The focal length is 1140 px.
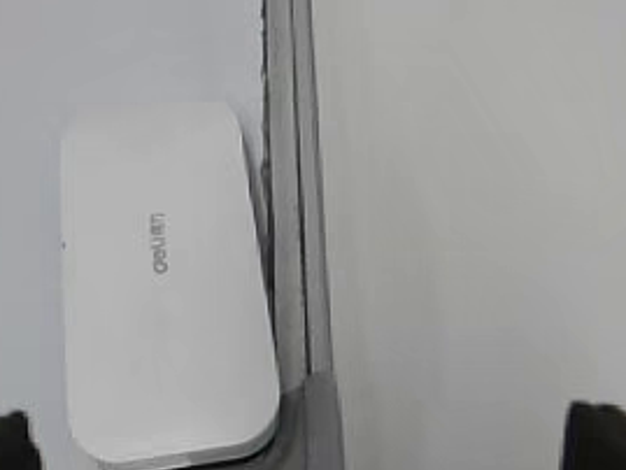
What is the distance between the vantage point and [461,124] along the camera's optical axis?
417 mm

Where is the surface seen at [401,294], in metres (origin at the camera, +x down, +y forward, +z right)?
(0.020, 0.376, 0.029)

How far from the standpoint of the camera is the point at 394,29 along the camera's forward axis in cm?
44.6

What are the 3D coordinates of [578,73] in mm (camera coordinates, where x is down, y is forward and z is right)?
(-61, 431, 100)

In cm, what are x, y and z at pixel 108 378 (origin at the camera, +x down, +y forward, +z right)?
(4.2, 33.6, -6.0)

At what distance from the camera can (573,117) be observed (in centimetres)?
41.8

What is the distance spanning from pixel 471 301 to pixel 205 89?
0.130 meters

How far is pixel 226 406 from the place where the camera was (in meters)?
0.330

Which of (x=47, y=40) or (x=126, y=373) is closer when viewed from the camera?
(x=126, y=373)

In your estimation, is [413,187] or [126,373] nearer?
[126,373]

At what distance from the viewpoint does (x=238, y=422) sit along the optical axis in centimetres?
32.6

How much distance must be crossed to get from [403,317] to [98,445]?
0.108m

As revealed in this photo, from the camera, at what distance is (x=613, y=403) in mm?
350

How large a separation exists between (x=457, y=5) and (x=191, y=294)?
0.575ft

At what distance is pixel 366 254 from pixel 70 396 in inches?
4.36

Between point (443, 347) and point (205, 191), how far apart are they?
93 mm

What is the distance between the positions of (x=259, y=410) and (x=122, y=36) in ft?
0.600

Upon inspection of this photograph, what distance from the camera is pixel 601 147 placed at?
41.0 centimetres

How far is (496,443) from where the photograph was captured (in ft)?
1.133

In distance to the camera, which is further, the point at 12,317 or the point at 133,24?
the point at 133,24

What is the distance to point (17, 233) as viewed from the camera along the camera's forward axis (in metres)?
0.392
